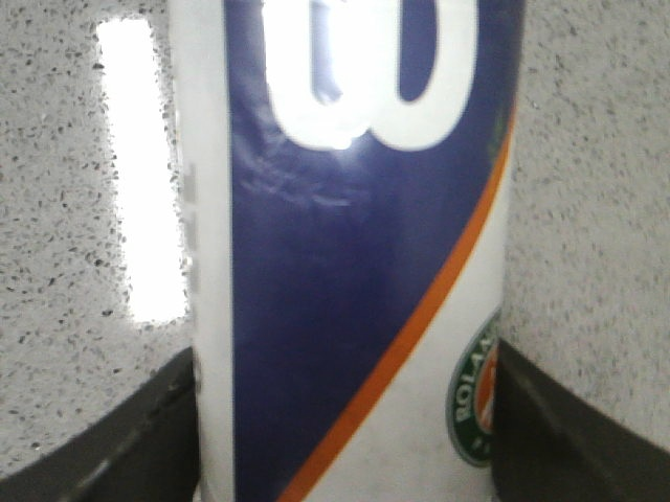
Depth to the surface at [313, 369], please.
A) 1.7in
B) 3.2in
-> B
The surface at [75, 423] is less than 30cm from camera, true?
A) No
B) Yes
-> B
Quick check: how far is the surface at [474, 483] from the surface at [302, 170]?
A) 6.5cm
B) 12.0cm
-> A
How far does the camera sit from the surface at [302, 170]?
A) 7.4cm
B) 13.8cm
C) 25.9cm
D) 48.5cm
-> A
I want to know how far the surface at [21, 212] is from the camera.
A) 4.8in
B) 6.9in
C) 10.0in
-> B
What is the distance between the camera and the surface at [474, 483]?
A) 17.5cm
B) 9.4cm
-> B
